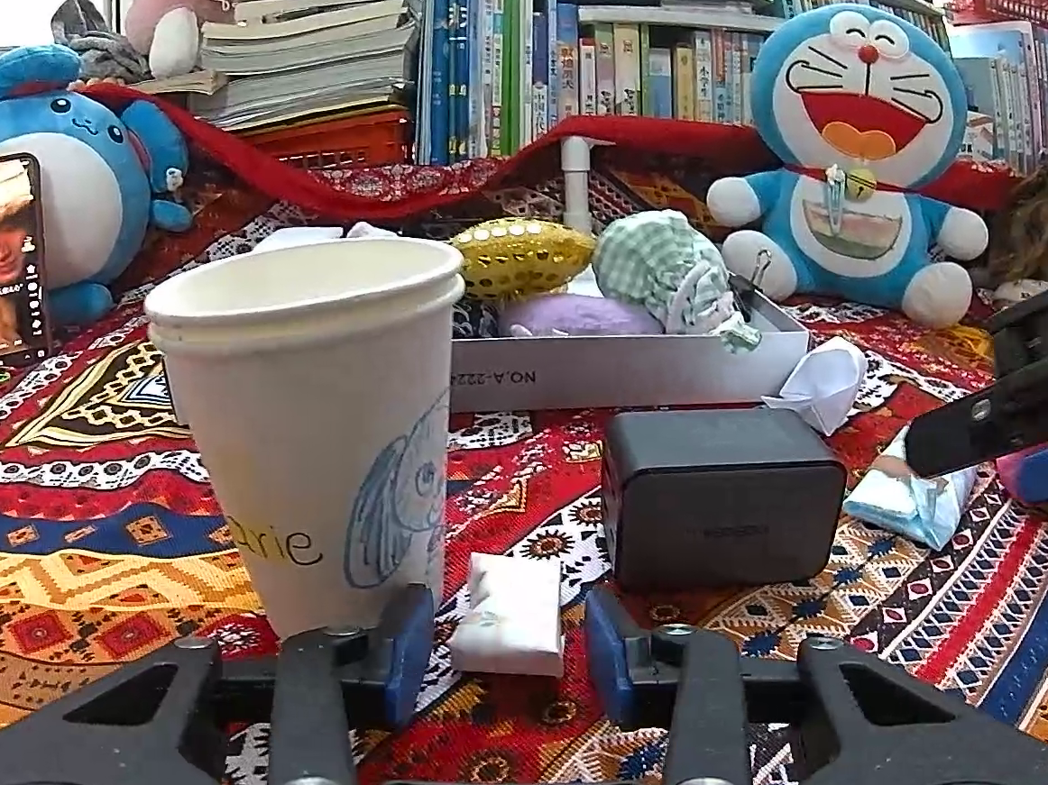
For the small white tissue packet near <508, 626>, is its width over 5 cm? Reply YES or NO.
NO.
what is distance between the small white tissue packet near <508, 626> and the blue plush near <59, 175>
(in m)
0.490 m.
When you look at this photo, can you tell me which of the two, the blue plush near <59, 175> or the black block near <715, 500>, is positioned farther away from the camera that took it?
The blue plush.
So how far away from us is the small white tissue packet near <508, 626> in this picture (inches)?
5.8 in.
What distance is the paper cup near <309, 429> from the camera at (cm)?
13.3 cm.
